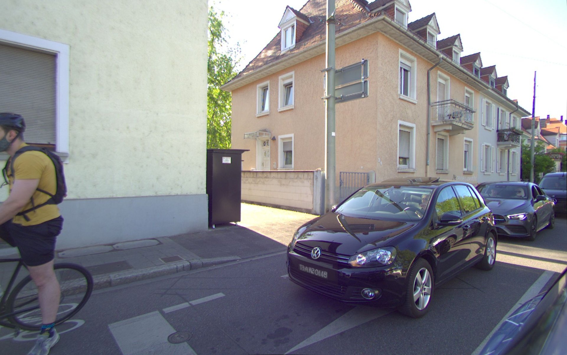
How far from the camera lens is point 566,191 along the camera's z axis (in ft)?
36.7

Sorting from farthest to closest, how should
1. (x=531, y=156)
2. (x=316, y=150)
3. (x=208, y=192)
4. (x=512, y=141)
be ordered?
(x=531, y=156)
(x=512, y=141)
(x=316, y=150)
(x=208, y=192)

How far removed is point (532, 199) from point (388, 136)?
581 cm

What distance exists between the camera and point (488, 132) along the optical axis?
70.1 feet

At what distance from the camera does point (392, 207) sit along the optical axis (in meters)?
5.32

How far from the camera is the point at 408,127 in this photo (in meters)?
14.1

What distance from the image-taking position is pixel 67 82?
5.42m

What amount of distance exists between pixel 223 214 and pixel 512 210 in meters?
7.04

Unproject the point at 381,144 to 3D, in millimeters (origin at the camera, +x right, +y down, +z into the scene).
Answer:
(4232, -1204, 12252)

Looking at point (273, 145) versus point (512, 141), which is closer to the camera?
point (273, 145)

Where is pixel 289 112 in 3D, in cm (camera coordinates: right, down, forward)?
(53, -326, 1624)

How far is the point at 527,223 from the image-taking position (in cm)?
688

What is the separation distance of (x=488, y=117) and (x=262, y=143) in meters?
16.5

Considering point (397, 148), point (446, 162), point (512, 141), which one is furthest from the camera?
point (512, 141)

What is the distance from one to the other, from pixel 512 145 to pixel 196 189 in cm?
2810

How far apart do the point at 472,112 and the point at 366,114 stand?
38.6 feet

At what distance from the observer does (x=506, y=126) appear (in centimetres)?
2496

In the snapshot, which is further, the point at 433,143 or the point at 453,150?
the point at 453,150

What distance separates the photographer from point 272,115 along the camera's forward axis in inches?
684

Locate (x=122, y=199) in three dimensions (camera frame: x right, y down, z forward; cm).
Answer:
(-320, 49, 597)

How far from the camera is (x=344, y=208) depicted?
4.80 meters

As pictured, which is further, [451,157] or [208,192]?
[451,157]

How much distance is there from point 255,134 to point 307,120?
4525 mm
